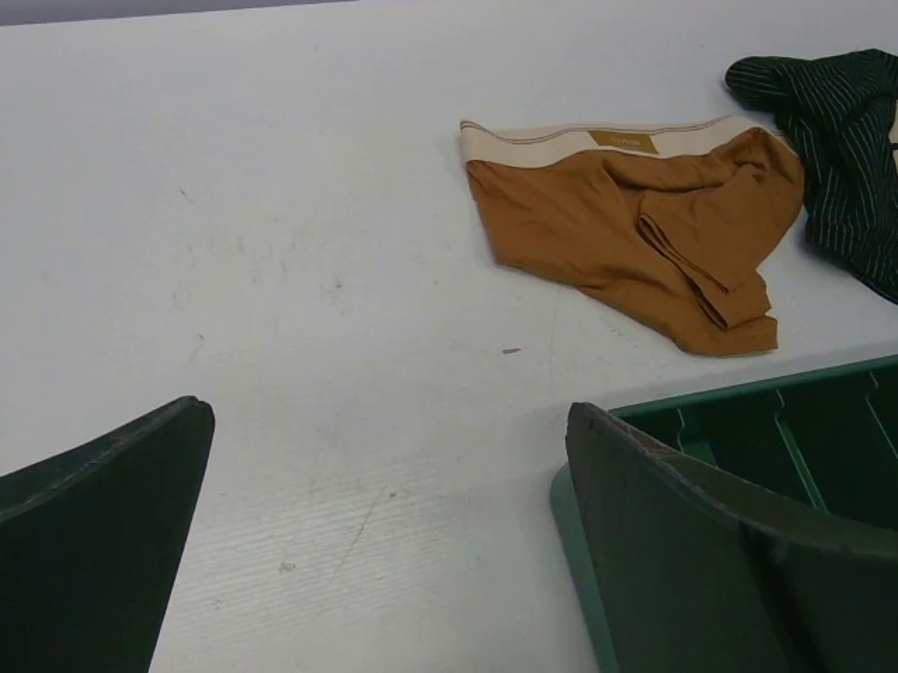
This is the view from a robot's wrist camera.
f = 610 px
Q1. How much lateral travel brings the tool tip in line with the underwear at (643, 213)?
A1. right 0.176m

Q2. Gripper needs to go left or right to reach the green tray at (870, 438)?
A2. right

